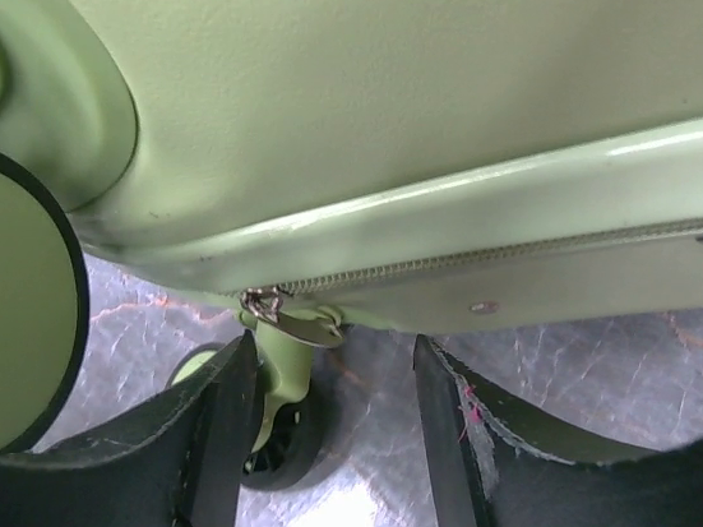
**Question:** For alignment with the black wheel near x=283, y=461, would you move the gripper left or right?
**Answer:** left

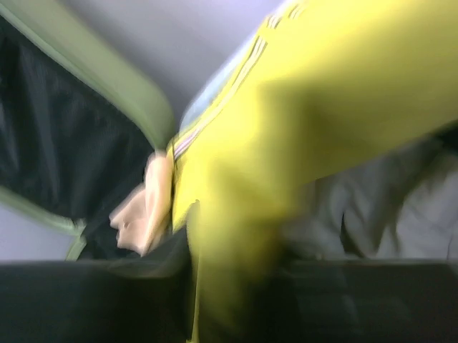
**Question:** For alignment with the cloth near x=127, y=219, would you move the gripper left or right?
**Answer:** left

